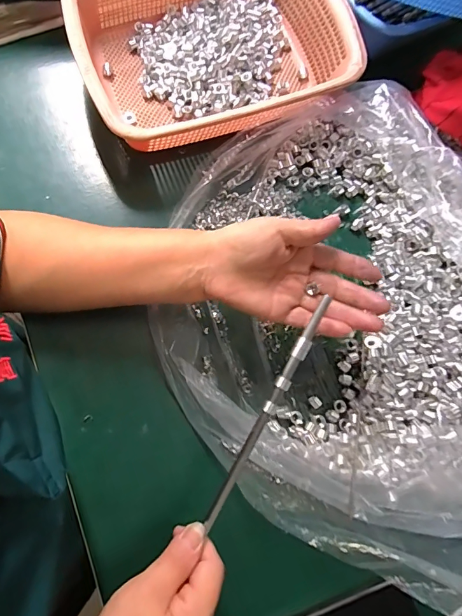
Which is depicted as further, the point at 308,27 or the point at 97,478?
the point at 308,27

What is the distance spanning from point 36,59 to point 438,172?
19.01 inches

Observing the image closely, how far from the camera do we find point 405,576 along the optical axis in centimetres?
39.1

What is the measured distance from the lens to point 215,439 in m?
0.407

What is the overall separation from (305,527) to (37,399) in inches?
10.52

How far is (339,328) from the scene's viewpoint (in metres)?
0.363

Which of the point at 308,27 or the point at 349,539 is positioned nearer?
the point at 349,539

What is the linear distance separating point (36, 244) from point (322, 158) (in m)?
0.331

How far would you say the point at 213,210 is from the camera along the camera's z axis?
43.7 cm

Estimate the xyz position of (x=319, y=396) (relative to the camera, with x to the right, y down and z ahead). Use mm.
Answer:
(84, 86, 436)

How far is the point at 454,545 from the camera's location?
41.6 cm

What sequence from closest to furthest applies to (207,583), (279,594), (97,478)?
(207,583)
(97,478)
(279,594)

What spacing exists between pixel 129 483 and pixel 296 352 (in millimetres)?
206

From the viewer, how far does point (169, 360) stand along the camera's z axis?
39.0 centimetres

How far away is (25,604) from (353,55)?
53.2 cm

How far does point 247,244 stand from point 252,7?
0.344 meters

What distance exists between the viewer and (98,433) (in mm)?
386

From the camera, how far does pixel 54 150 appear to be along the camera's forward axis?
0.408 m

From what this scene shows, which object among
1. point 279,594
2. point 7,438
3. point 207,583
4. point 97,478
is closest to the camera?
point 7,438

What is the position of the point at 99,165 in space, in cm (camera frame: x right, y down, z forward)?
(-15.0, -16.3, 41.4)

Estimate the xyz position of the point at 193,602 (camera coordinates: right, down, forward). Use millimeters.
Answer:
(-31, 207, 305)

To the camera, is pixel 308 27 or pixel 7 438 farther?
pixel 308 27

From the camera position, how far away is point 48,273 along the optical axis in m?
0.317
